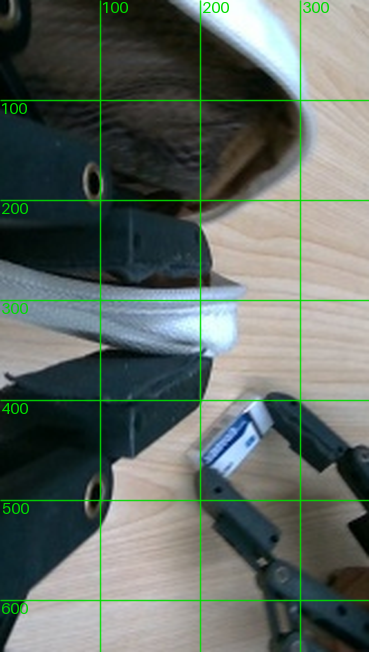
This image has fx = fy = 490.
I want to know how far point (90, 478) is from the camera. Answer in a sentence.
I'd say 3.0 inches.

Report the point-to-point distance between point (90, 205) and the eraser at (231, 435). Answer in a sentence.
I get 6.6 inches.

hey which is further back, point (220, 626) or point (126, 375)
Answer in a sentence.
Point (220, 626), it's more distant.

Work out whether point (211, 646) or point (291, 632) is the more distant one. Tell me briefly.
Farther: point (211, 646)

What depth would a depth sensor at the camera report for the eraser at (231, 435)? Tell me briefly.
8.8 inches, roughly.

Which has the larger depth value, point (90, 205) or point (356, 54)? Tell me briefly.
Farther: point (356, 54)

